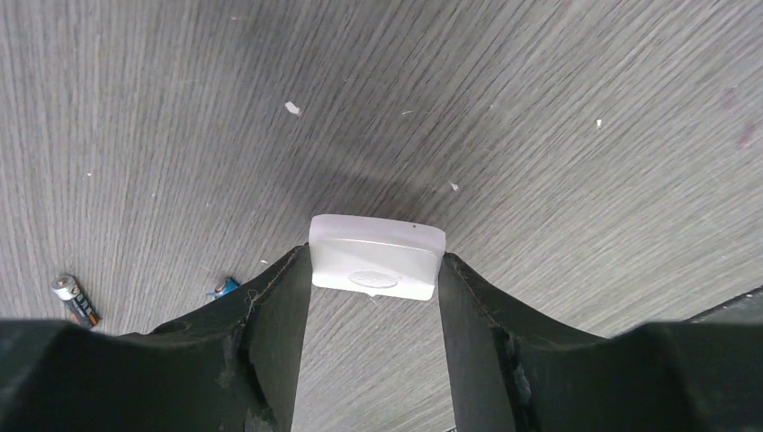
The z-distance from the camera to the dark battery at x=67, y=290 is twenty centimetres.
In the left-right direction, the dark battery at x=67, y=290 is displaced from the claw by sixteen centimetres left.
